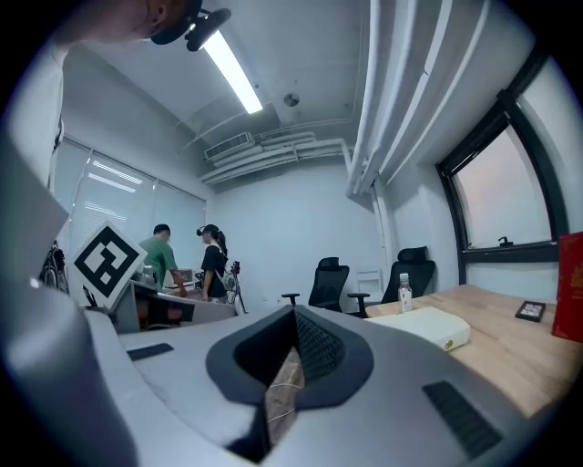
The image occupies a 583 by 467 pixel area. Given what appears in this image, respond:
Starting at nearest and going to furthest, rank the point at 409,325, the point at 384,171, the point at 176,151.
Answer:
the point at 409,325 → the point at 384,171 → the point at 176,151

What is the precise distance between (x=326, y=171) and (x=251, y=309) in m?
2.827

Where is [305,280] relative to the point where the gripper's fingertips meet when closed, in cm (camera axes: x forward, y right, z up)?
(202.4, 19.0, -66.5)

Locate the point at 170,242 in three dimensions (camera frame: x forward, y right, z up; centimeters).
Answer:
(176.3, -196.4, -10.7)

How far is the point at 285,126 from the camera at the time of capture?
1.976 meters

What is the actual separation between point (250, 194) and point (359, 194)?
198.6 cm

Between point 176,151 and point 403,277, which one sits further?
point 176,151

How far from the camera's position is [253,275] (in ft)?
7.720

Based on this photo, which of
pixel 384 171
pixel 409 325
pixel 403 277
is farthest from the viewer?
pixel 384 171

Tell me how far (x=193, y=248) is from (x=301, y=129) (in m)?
2.864

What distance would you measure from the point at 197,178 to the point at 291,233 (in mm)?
2174

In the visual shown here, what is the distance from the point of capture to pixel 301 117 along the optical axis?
6.269 ft

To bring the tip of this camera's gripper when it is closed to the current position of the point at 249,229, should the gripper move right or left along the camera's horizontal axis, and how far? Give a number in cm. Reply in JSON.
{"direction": "left", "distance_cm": 83.0}

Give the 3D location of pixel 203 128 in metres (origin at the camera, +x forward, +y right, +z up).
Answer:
(1.808, -1.600, 1.897)

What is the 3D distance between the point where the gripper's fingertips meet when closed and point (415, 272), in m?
1.451

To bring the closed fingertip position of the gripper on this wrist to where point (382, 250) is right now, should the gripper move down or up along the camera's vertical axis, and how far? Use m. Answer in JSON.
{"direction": "down", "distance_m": 0.142}

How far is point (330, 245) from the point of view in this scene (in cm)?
211.0

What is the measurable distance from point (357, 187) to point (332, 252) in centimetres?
106.2

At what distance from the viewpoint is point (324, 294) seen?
1537 millimetres

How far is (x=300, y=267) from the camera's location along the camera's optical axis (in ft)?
7.150

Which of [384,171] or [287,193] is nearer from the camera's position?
[384,171]

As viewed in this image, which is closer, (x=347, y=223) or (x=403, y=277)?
(x=403, y=277)

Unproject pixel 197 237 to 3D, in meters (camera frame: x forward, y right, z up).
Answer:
(2.295, -1.833, -0.041)

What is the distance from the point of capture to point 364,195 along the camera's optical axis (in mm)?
2077

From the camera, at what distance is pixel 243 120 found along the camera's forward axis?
1901mm

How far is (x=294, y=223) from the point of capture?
2.301 metres

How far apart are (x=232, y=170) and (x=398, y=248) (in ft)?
9.840
